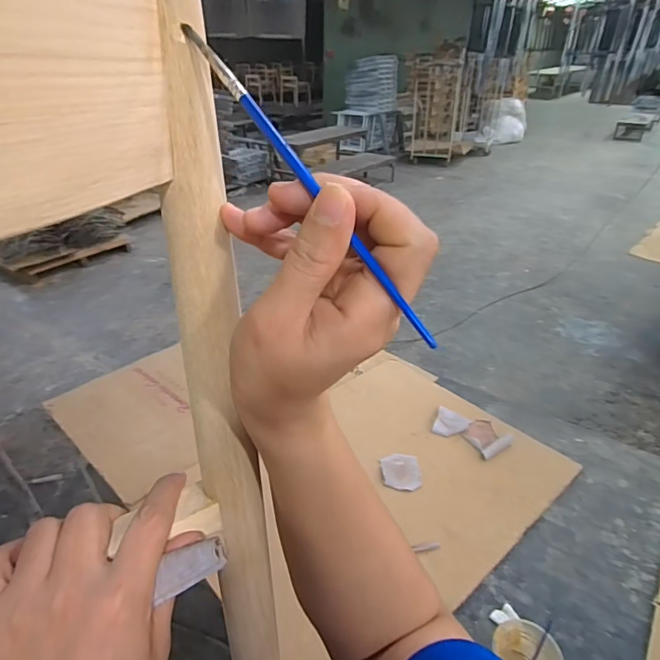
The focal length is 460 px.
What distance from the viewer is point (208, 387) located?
0.261 metres

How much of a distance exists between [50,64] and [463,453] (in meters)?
1.269

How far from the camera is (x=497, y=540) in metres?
1.022

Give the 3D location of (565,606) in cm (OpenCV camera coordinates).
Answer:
(49.1, 57.8, 91.0)

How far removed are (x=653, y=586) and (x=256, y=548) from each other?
1.073 meters

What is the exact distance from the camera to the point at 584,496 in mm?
1160

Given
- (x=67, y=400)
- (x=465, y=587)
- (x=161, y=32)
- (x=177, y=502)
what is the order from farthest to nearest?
(x=67, y=400) > (x=465, y=587) > (x=177, y=502) > (x=161, y=32)

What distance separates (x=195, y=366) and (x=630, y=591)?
1.134 metres

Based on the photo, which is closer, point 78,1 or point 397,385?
point 78,1

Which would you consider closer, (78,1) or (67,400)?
(78,1)

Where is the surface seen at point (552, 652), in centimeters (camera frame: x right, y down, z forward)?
(38.1, 55.3, 74.1)

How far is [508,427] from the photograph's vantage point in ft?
4.590

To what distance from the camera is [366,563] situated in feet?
0.963

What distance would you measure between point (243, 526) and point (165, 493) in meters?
0.054

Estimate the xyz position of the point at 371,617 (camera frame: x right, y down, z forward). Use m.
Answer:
(0.029, 0.201, 0.307)

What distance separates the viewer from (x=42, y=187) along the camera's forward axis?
0.168 metres

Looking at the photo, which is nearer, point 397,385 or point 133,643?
point 133,643

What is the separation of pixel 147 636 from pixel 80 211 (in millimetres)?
208

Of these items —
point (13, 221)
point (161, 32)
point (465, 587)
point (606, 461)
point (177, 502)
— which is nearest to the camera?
point (13, 221)

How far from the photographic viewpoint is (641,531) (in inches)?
41.81

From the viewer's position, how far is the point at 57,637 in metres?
0.213

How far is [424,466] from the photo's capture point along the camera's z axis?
1.240 metres

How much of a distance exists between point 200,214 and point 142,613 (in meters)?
0.206
